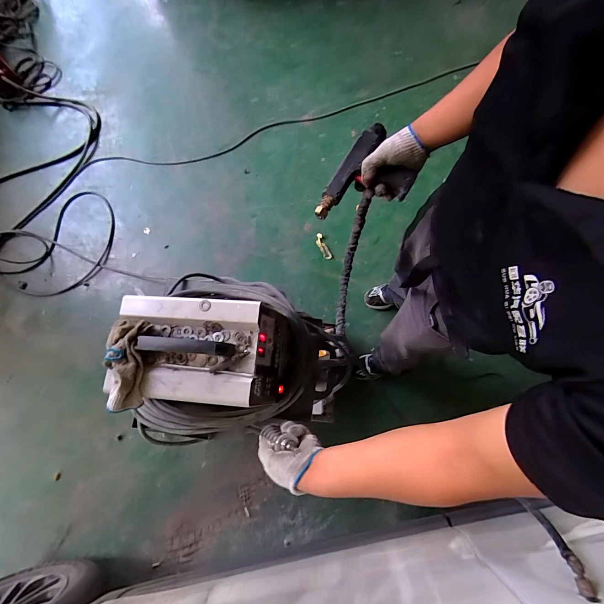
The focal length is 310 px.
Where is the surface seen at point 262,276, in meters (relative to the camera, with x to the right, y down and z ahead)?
(-0.196, -0.128, 1.560)

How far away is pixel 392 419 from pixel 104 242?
5.459ft

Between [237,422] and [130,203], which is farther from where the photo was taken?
[130,203]

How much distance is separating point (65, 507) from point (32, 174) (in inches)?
68.33

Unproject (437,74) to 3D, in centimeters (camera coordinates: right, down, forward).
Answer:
(72.5, -122.0, 168.8)

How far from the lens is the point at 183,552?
4.172 ft

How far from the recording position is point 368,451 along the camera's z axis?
18.53 inches

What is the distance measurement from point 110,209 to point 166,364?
141.6cm

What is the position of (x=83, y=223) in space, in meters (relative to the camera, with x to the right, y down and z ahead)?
(-1.166, -0.418, 1.678)

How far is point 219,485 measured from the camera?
1336 mm

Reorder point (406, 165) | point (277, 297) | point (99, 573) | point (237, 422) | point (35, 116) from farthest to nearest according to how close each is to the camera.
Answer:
point (35, 116), point (99, 573), point (277, 297), point (237, 422), point (406, 165)

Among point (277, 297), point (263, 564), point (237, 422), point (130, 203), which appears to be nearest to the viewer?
point (237, 422)

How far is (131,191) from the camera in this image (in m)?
1.695

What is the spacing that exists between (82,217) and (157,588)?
5.548 feet

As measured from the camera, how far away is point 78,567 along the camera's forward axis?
1190 mm

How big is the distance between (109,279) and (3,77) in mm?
1336

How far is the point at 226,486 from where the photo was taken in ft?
4.377

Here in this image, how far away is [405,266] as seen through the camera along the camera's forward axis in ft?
3.486

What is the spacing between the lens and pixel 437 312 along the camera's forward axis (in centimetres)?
66.5

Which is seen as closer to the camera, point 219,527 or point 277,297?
point 277,297

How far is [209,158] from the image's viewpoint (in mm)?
1715

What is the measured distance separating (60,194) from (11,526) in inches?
63.40

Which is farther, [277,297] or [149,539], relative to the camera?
[149,539]
